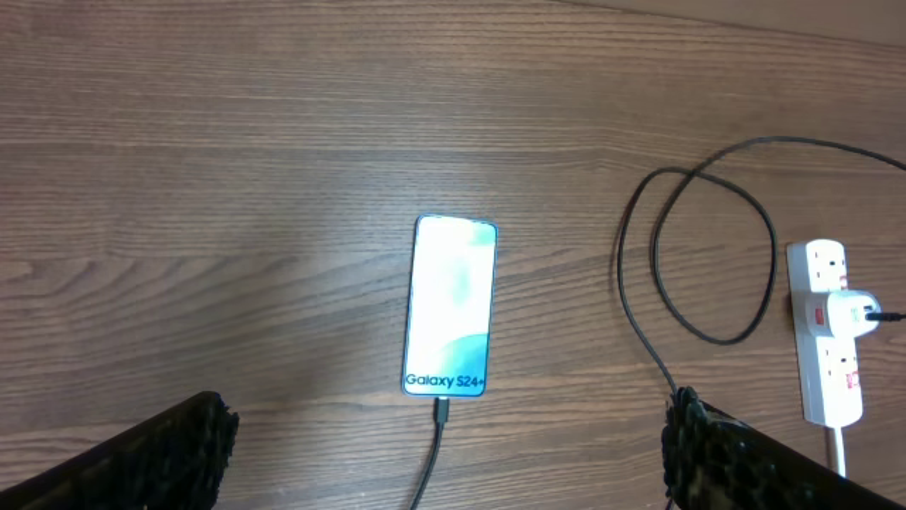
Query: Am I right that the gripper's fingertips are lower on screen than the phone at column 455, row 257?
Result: yes
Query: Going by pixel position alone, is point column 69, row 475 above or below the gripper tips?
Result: below
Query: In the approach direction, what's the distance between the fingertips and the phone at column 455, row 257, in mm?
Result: 302 mm
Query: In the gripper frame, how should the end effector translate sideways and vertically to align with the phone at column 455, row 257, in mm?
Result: right 1 mm and down 112 mm
